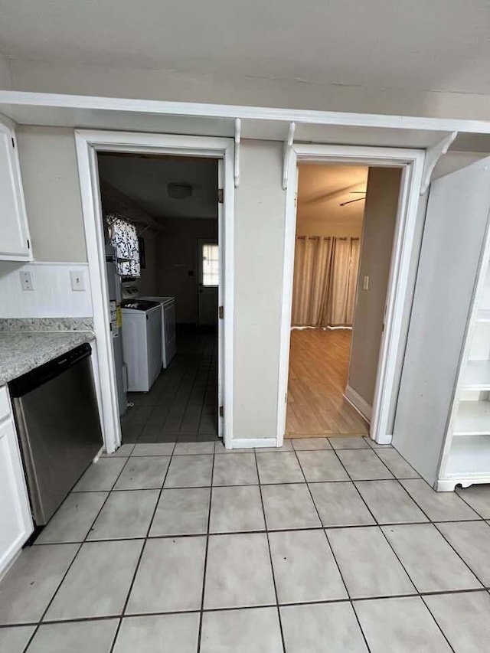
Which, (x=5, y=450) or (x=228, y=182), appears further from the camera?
(x=228, y=182)

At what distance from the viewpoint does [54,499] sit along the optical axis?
1.39 meters

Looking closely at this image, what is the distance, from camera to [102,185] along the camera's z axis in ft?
10.5

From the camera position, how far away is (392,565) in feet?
4.12

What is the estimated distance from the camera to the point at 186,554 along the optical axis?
1287 millimetres

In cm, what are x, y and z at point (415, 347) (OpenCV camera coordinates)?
(117, 14, 191)

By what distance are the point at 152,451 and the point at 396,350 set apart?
1.91 m

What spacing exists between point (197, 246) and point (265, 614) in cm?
605

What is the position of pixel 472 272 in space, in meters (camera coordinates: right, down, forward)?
(1.20, -0.29, 1.48)

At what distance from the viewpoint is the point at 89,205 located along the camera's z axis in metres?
1.67

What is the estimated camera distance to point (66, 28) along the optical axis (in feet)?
4.26

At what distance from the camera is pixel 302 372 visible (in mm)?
3627

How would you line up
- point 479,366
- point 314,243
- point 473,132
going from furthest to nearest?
point 314,243
point 479,366
point 473,132

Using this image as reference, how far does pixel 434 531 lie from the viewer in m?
1.42

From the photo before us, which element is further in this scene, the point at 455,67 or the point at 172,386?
the point at 172,386

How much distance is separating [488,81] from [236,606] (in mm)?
2934

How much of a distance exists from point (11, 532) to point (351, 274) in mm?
6114

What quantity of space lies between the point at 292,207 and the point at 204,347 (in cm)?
332

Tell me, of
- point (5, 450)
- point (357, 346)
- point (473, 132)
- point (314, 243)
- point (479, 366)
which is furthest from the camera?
point (314, 243)

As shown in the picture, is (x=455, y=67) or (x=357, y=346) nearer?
(x=455, y=67)

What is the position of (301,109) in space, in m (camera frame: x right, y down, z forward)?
(0.34, -1.31, 1.68)

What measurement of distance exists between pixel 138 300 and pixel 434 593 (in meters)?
3.62

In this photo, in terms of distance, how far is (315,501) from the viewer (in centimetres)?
159
